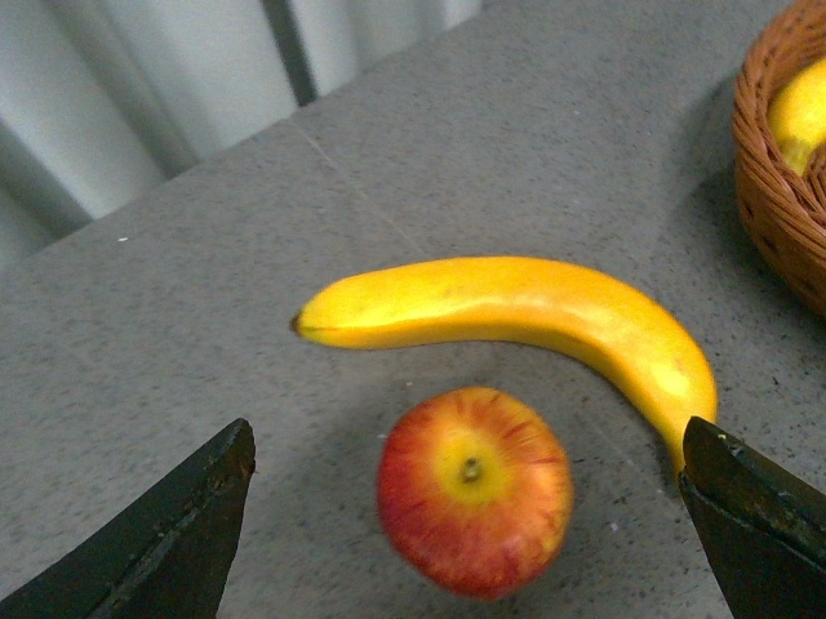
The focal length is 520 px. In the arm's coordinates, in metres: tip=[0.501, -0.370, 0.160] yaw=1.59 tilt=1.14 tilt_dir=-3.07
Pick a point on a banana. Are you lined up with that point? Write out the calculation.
Banana: pixel (565, 308)
Going straight down, the gripper lands at: (460, 507)
Gap right in the picture ≈ 0.048 m
Gap up in the picture ≈ 0.085 m
Picture right, in the arm's axes = (cos(yaw), sin(yaw)) = (cos(1.59), sin(1.59)) = (-0.019, 1.000)
Picture up, in the arm's axes = (-sin(yaw), cos(yaw)) = (-1.000, -0.019)
Move = gap right * picture right + gap up * picture up = 0.048 * (-0.019, 1.000) + 0.085 * (-1.000, -0.019) = (-0.086, 0.046) m
New position = tip + move = (0.501, -0.370) + (-0.086, 0.046) = (0.415, -0.324) m
Length of the move = sqrt((-0.086)^2 + 0.046^2) = 0.098 m
Lined up (within 0.02 m)? 0.098 >= 0.02, so no
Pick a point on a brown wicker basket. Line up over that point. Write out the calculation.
Brown wicker basket: pixel (781, 205)
Going straight down, the gripper lands at: (460, 507)
Gap right in the picture ≈ 0.134 m
Gap up in the picture ≈ 0.114 m
Picture right, in the arm's axes = (cos(yaw), sin(yaw)) = (cos(1.59), sin(1.59)) = (-0.019, 1.000)
Picture up, in the arm's axes = (-sin(yaw), cos(yaw)) = (-1.000, -0.019)
Move = gap right * picture right + gap up * picture up = 0.134 * (-0.019, 1.000) + 0.114 * (-1.000, -0.019) = (-0.117, 0.132) m
New position = tip + move = (0.501, -0.370) + (-0.117, 0.132) = (0.384, -0.238) m
Length of the move = sqrt((-0.117)^2 + 0.132^2) = 0.176 m
Lined up already (within 0.02 m)? 0.176 >= 0.02, so no
